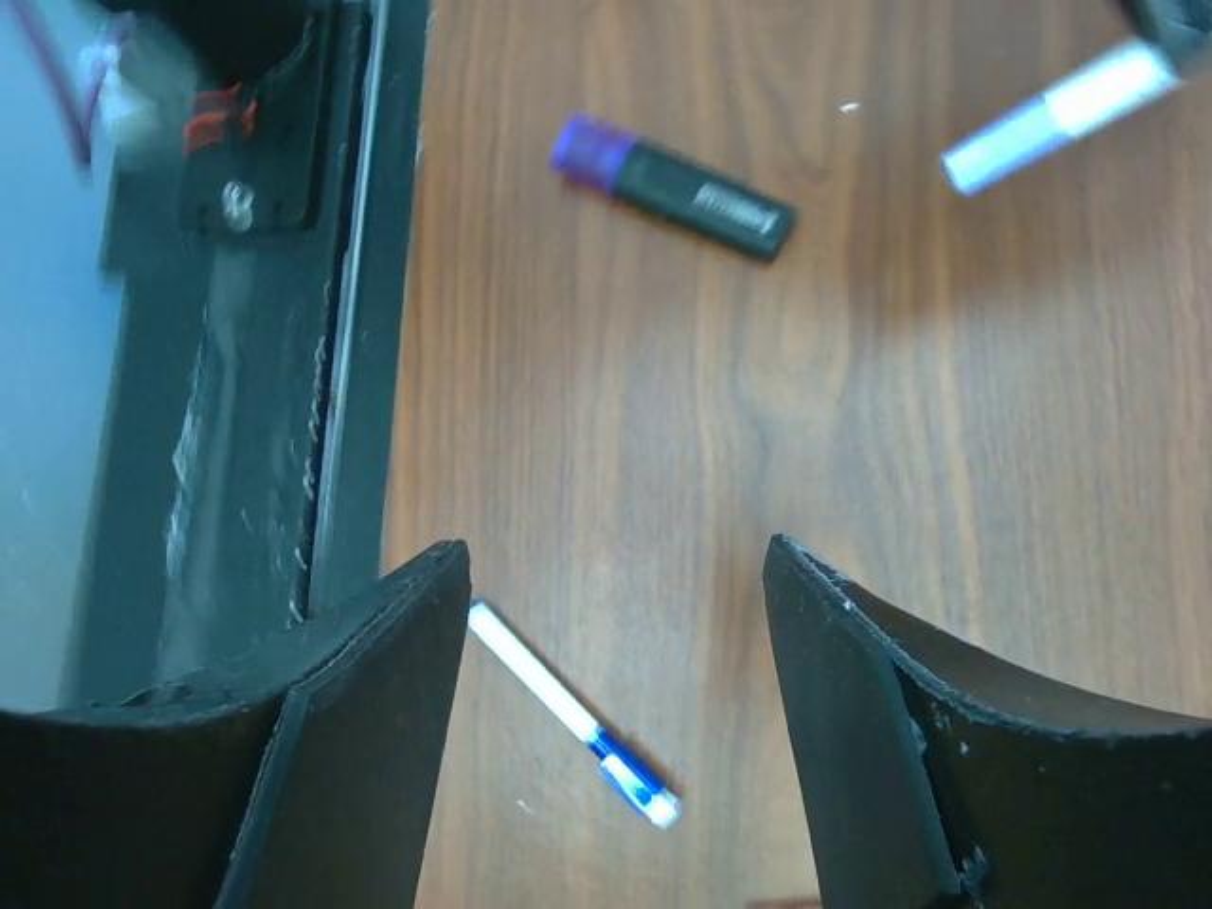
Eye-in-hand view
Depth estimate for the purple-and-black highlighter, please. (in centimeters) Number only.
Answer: 31
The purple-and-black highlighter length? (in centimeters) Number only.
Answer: 10
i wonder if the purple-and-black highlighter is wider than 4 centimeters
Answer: No.
